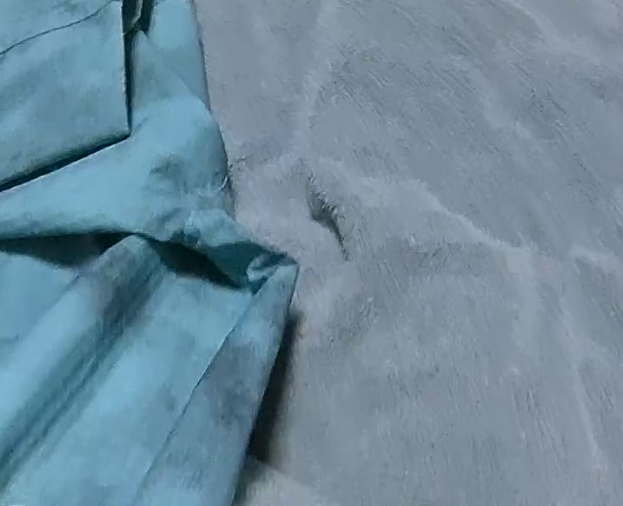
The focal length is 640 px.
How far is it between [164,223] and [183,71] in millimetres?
116

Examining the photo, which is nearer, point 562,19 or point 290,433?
point 290,433

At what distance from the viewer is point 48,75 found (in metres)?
0.324

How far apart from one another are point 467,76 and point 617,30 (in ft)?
0.328

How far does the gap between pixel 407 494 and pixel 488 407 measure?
45 millimetres

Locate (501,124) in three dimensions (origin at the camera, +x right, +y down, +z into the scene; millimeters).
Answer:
(95, -64, 306)

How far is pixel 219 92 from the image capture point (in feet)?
1.119

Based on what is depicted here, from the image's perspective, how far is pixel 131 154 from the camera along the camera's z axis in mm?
300

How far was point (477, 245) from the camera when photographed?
0.272 metres

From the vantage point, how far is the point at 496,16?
333 millimetres

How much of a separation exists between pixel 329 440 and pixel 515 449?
72 millimetres

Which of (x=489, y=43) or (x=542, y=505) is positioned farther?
(x=489, y=43)

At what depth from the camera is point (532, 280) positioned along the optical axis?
26.3 centimetres

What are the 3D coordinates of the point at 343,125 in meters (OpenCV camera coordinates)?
(0.017, -0.062, 0.315)

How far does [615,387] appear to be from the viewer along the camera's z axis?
234mm

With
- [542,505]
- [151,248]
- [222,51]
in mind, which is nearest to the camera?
[542,505]

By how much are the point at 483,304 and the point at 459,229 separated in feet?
0.115

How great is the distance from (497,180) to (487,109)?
0.143 feet

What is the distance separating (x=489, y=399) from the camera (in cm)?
23.8

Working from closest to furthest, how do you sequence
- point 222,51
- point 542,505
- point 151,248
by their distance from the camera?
point 542,505, point 151,248, point 222,51

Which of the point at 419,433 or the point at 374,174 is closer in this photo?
the point at 419,433

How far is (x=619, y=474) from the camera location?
0.708 ft

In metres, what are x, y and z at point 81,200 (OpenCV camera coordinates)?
(-0.105, -0.026, 0.288)
